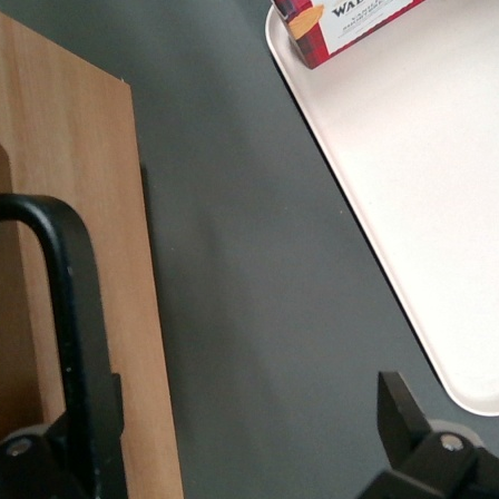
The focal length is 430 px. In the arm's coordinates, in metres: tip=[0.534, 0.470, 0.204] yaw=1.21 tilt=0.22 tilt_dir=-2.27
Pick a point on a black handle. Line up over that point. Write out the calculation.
Black handle: at (64, 297)
Spot straight below the gripper: (316, 278)
Offset right in the picture ≈ -0.035 m
Offset up in the picture ≈ 0.038 m, after correcting for the viewing angle (in raw pixels, the point is below the landing spot)
Picture right, in the arm's axes = (cos(yaw), sin(yaw)) = (cos(1.21), sin(1.21)) = (0.353, 0.936)
Picture up, in the arm's axes = (-sin(yaw), cos(yaw)) = (-0.936, 0.353)
Move = offset right × picture right + offset up × picture up = -0.035 × (0.353, 0.936) + 0.038 × (-0.936, 0.353) = (-0.048, -0.019) m
Target = tip + move = (0.534, 0.470) + (-0.048, -0.019) = (0.486, 0.451) m
Distance to move = √((-0.048)² + (-0.019)²) = 0.052 m
Lined up to begin with (within 0.02 m)? 0.052 ≥ 0.02, so no
